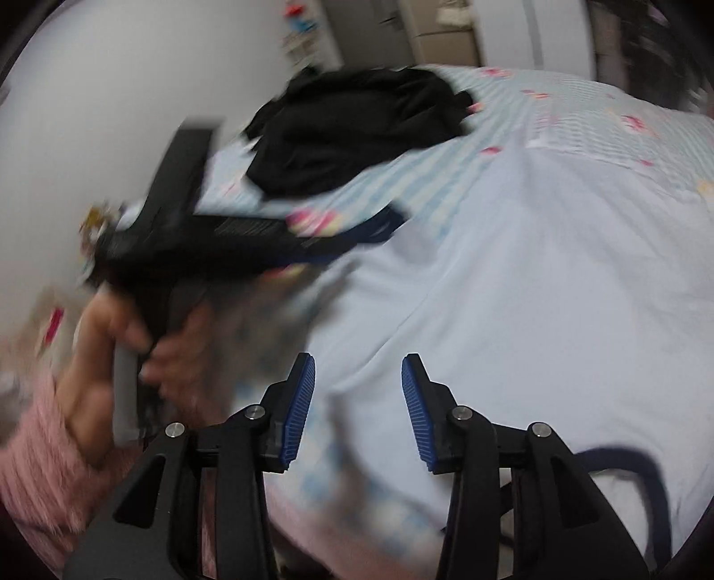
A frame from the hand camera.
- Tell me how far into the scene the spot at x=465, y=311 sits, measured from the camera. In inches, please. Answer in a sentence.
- In camera coordinates, the spot at x=465, y=311 has a depth of 5.9 inches.
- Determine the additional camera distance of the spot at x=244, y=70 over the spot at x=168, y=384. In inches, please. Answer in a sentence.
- Along the optical axis, the spot at x=244, y=70 is offset behind the spot at x=168, y=384 by 57.9 inches.
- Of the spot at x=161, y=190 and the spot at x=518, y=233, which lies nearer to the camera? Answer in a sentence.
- Checking the spot at x=161, y=190 against the spot at x=518, y=233, the one with less depth is the spot at x=161, y=190.
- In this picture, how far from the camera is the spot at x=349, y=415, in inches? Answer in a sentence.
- The scene depth at the spot at x=349, y=415 is 5.0 inches.
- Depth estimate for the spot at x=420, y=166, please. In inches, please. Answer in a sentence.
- The picture puts the spot at x=420, y=166 at a depth of 11.2 inches.
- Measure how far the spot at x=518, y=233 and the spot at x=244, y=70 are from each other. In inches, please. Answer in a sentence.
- Measured in 3D, the distance from the spot at x=518, y=233 to the spot at x=244, y=70 is 99.3 inches.
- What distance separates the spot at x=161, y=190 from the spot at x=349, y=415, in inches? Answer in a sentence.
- A straight line from the spot at x=161, y=190 to the spot at x=349, y=415 would be 6.1 inches long.
